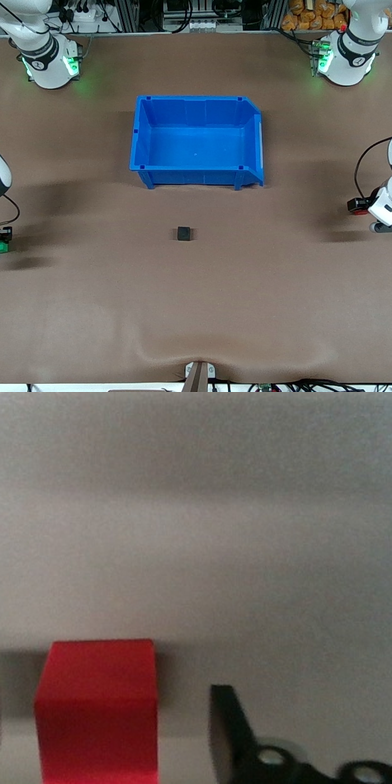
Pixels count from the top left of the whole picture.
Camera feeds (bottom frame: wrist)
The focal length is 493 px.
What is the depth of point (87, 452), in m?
0.14
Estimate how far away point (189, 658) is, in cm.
16.1
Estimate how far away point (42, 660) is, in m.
0.16
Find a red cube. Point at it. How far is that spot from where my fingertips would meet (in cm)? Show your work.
Where the fingertips would meet: at (103, 726), depth ~ 16.4 cm
Red cube: at (100, 732), depth ~ 13.6 cm
Forward = object depth - fingertip depth = 13.6 - 16.4 = -2.8 cm
Right of the fingertips ~ 0.1 cm
Down from the fingertips ~ -0.9 cm
Distance = sqrt(forward**2 + right**2 + down**2) = sqrt((-2.8)**2 + 0.1**2 + (-0.9)**2) = 2.9 cm
